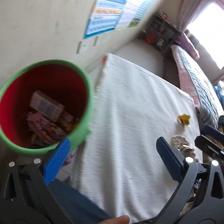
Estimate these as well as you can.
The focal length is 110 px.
Which of the two, the white cloth at pixel <131, 112> or the spot at <144, 157>, is further from the camera?
a. the spot at <144, 157>
b. the white cloth at pixel <131, 112>
Answer: b
What distance separates the carton at pixel <45, 105> from the camera?
a. 28 centimetres
b. 45 centimetres
c. 18 centimetres
Answer: a
Which of the two, the small yellow wrapper at pixel <184, 119> or the spot at <69, 74>, is further from the camera?
a. the small yellow wrapper at pixel <184, 119>
b. the spot at <69, 74>
Answer: a
Given the spot at <120, 156> and the spot at <132, 85>, return the one farther from the camera.
a. the spot at <132, 85>
b. the spot at <120, 156>
Answer: a
So how far is the white cloth at pixel <131, 112> from the carton at pixel <45, 105>?
a. 48 centimetres
b. 26 centimetres
c. 88 centimetres
Answer: b
camera to the spot at <187, 93> distance pls
a. 28 centimetres
b. 49 centimetres
Answer: b
